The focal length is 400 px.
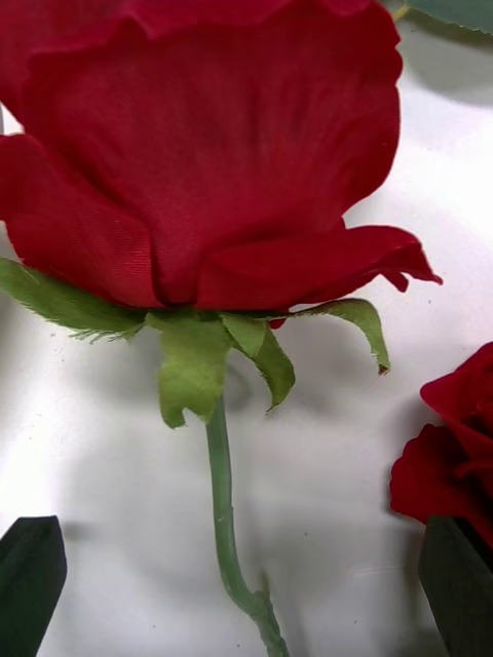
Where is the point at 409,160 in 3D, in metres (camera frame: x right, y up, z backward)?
(0.056, 0.057, -0.136)

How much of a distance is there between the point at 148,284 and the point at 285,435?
0.235ft

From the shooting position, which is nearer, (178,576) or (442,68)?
(178,576)

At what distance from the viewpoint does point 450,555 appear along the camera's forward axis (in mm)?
89

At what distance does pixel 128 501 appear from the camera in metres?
0.12

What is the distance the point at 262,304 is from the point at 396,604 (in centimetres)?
10.6

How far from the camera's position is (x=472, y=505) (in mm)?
114

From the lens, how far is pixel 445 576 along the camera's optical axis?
0.09 m

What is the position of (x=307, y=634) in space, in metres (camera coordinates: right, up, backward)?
(0.019, -0.090, -0.117)

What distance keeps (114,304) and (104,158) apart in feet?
0.10

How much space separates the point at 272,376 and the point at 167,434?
0.04 metres

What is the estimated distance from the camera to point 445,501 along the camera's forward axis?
0.12m

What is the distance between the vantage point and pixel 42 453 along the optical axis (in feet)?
0.38

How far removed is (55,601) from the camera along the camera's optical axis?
0.10 metres

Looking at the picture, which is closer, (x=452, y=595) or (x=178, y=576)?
(x=452, y=595)

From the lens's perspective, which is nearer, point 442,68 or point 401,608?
point 401,608

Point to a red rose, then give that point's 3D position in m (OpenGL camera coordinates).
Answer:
[204,154], at (-0.006, 0.028, -0.064)

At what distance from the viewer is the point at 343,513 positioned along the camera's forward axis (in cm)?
12.2
